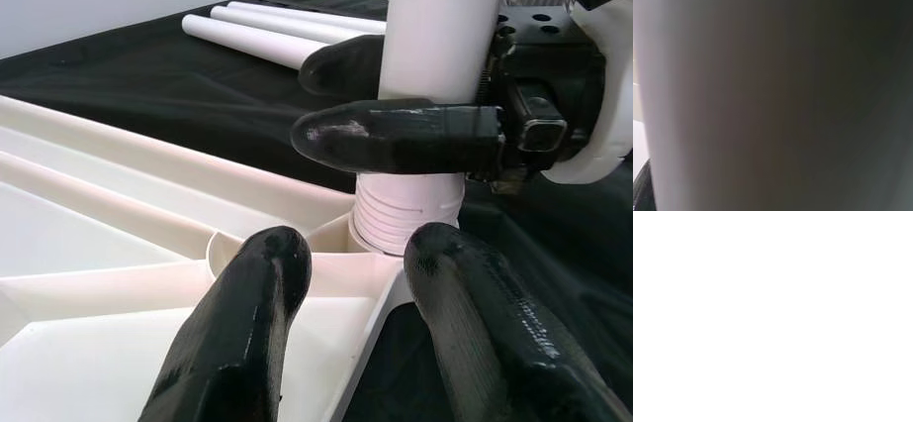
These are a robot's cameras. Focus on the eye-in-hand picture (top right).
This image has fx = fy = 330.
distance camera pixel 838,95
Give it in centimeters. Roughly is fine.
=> 5
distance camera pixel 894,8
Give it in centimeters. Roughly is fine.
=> 4
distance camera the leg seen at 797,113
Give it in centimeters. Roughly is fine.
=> 5
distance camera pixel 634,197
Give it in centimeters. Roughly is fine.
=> 6
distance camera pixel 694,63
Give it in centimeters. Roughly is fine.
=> 5
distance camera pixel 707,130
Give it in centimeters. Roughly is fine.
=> 5
